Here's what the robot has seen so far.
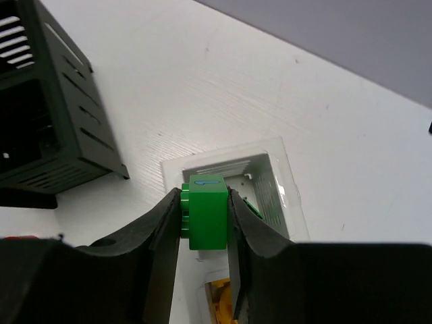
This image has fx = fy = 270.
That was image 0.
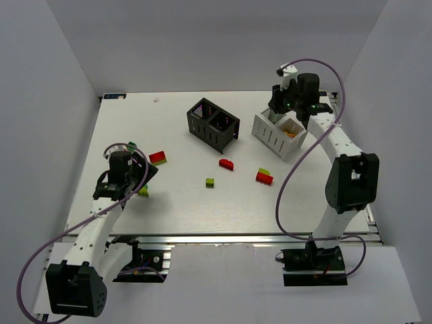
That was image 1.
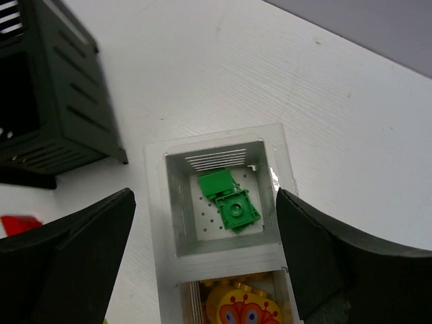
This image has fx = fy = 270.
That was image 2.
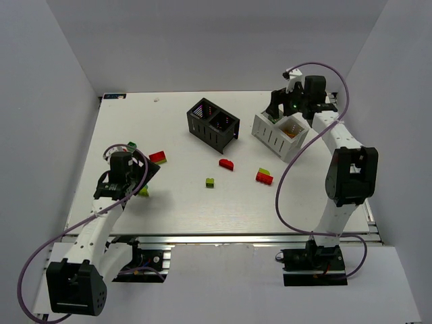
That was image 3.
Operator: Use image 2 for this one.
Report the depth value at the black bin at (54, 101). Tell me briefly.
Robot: I'd say 217 mm.
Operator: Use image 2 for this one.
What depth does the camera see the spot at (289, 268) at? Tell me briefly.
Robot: The depth is 125 mm.
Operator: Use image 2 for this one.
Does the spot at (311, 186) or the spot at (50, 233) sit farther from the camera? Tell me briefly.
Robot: I think the spot at (311, 186).
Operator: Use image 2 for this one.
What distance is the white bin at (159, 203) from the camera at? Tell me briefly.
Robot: It's roughly 193 mm from the lens.
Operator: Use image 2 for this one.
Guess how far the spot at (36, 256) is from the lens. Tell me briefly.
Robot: It's roughly 69 mm from the lens.
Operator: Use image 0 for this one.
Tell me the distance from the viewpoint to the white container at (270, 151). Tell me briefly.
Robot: 227 mm, roughly.
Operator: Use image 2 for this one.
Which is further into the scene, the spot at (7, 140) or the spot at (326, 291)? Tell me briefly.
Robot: Probably the spot at (7, 140).
